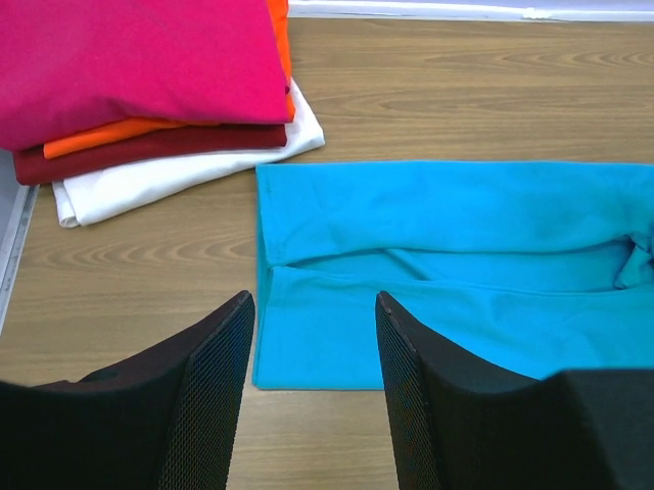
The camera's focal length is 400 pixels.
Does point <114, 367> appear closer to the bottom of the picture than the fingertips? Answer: yes
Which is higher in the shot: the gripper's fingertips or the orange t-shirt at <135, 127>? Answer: the orange t-shirt at <135, 127>
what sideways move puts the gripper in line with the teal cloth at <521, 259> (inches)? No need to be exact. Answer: 8 right
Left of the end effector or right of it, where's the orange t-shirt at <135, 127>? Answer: left
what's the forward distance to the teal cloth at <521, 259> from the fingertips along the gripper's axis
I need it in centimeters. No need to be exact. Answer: 16
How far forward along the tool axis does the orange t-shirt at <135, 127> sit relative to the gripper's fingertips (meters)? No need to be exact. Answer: 0.22
